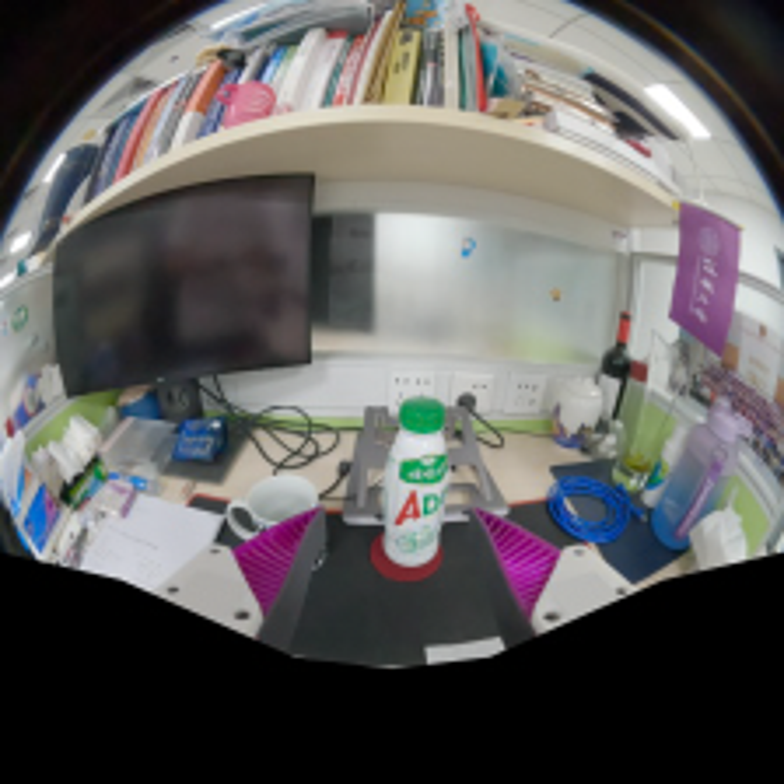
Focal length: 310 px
Could you tell me the width of the small white bottle? Answer in centimeters.
Answer: To grasp the small white bottle, the gripper must open about 5.9 centimeters.
The dark monitor or the small white bottle: which one is farther away from the camera?
Answer: As for the dark monitor and the small white bottle, the farther away is the dark monitor.
I want to know how far the black board is from the camera. Answer in centimeters.
Answer: The distance between the camera and the black board comes out to 26.1 centimeters.
